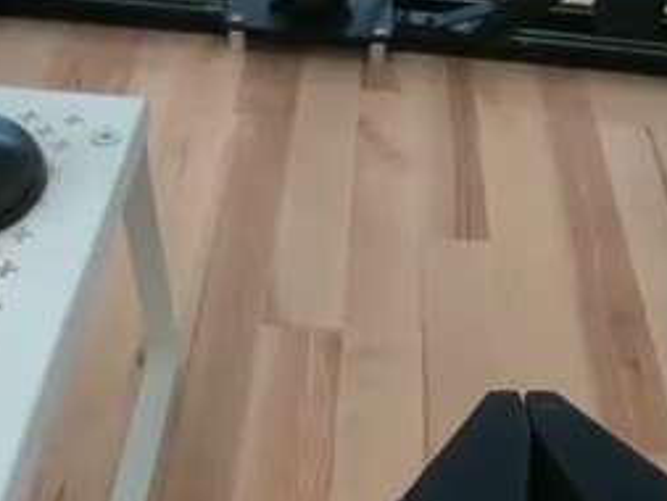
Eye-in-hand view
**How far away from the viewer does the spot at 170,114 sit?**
The depth is 0.627 meters.

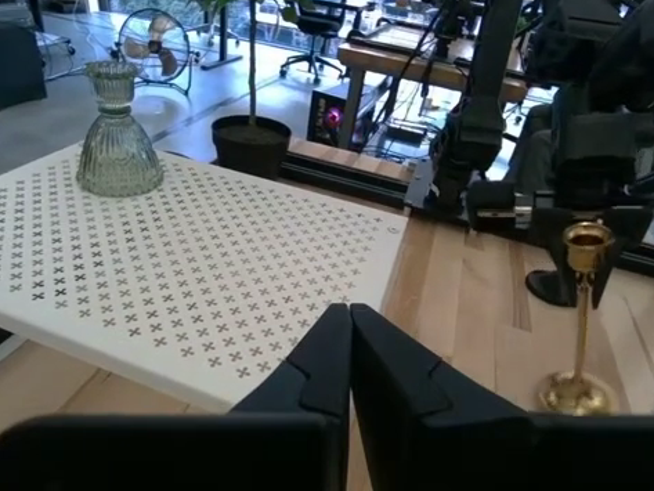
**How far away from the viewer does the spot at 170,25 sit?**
The depth is 3.951 meters.

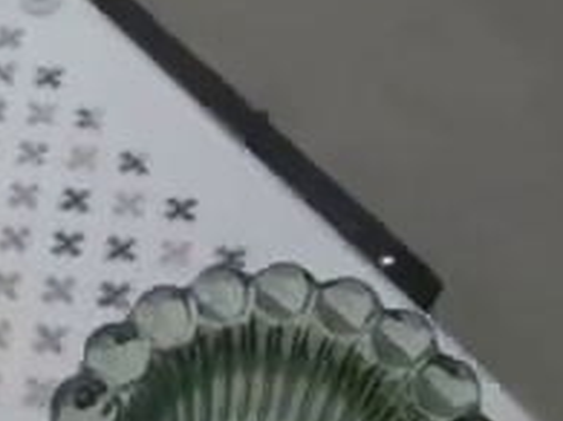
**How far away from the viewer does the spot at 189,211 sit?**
The depth is 0.199 meters.

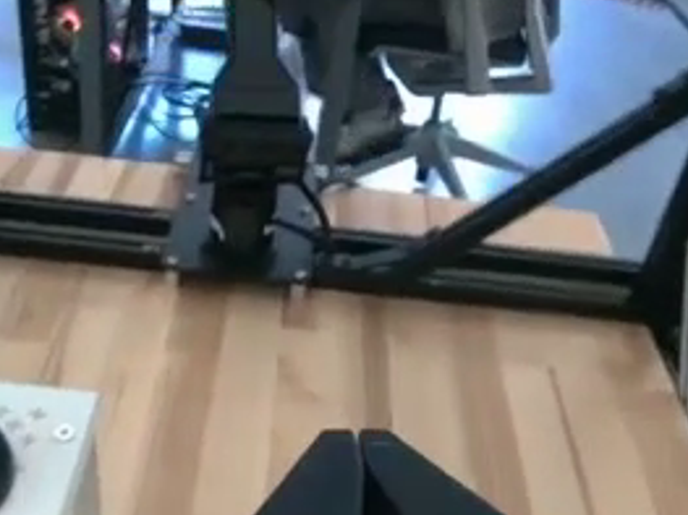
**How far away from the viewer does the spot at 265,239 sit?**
The depth is 0.745 meters.

